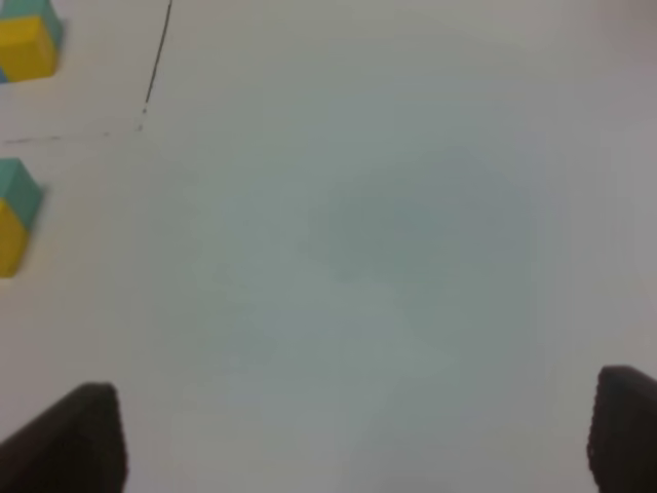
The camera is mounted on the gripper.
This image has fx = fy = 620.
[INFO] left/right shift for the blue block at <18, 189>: left by 23 cm
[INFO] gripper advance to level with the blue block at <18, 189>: 34 cm
